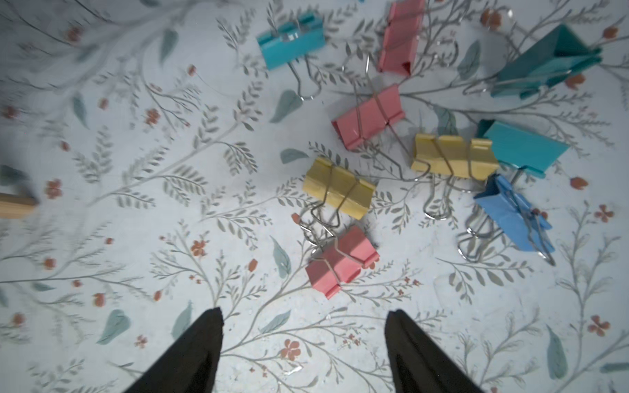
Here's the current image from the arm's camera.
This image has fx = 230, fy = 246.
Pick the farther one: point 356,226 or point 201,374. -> Point 356,226.
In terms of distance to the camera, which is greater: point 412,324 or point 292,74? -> Point 292,74.
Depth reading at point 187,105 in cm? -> 19.3 centimeters.
